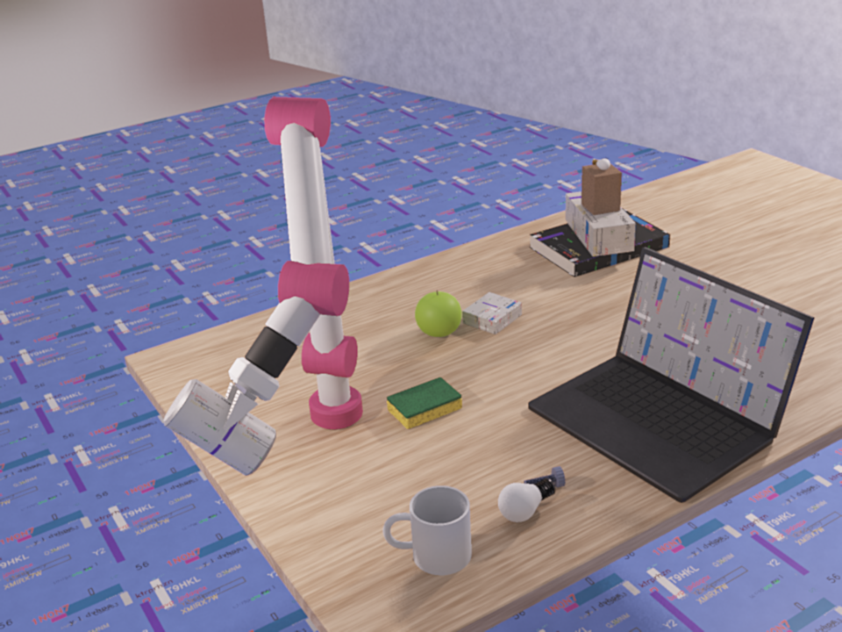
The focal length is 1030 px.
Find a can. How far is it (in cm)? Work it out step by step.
Position in the image: (208, 431)
Edges: (176, 399), (266, 457)
Span in the image = sqrt((266 - 176)^2 + (457 - 399)^2) = 107 px
Physical span ≈ 12.6 cm
Depth = focal length * physical span / span in the image = 1030 * 12.6 / 107 = 121.3 cm
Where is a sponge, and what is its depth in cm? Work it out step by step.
Position in the image: (424, 402)
Edges: (393, 414), (456, 390)
Span in the image = sqrt((456 - 393)^2 + (414 - 390)^2) = 67 px
Physical span ≈ 10.9 cm
Depth = focal length * physical span / span in the image = 1030 * 10.9 / 67 = 167.6 cm
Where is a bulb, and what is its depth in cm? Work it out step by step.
Position in the image: (524, 499)
Edges: (513, 483), (536, 507)
Span in the image = sqrt((536 - 513)^2 + (507 - 483)^2) = 33 px
Physical span ≈ 4.3 cm
Depth = focal length * physical span / span in the image = 1030 * 4.3 / 33 = 134.2 cm
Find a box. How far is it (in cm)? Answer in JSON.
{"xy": [600, 227], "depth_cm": 198.2}
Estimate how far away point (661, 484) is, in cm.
143.5
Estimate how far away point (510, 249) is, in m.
2.122
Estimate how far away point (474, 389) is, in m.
1.687
